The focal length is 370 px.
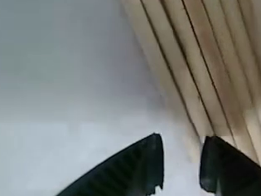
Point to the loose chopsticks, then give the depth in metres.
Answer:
(239,50), 0.133 metres

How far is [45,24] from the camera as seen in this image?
5.14 inches

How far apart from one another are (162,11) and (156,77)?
0.079ft

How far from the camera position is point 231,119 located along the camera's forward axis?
14.2cm

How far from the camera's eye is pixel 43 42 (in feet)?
0.434

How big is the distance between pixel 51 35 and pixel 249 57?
71 mm

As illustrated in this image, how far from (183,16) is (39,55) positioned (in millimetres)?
52

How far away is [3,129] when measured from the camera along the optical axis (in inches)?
5.61

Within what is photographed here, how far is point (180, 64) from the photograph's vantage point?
0.441 ft

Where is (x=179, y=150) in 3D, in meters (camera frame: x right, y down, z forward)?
(0.019, 0.021, 0.146)

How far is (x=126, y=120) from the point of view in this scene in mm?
142

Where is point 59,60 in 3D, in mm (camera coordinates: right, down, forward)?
(-24, -13, 134)

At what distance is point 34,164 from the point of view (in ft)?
0.481

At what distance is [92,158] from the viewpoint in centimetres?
14.7
